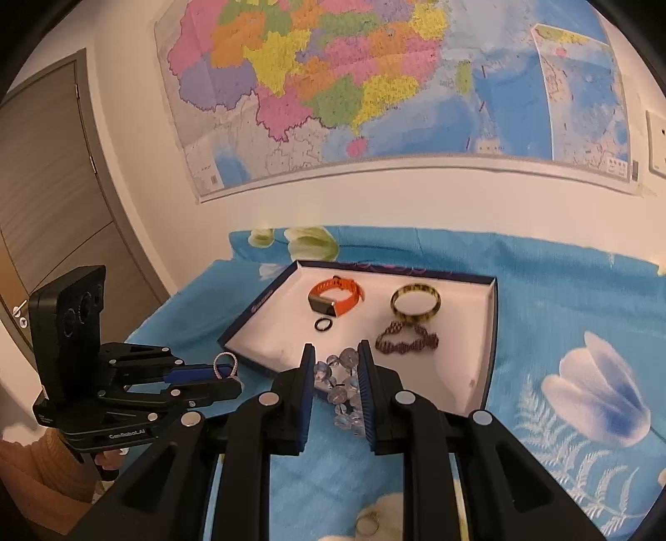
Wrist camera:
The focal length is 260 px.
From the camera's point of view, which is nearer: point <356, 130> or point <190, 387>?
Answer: point <190, 387>
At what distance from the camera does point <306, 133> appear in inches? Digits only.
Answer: 13.9
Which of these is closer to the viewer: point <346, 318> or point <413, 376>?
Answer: point <413, 376>
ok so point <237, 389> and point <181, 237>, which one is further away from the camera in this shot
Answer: point <181, 237>
